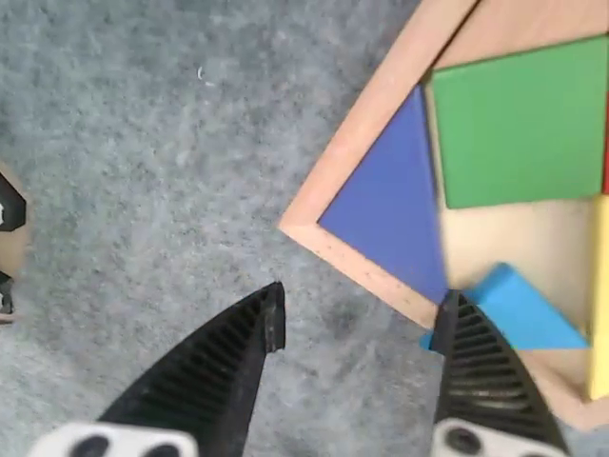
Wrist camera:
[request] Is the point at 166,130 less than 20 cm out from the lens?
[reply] yes
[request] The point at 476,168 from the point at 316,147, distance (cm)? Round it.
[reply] 5
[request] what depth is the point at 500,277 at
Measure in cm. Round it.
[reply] 13
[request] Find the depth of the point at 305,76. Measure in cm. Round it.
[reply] 12
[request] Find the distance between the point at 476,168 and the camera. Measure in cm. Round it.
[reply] 11
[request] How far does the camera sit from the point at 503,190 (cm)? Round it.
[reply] 12
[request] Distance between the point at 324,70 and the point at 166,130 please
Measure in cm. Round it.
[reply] 6
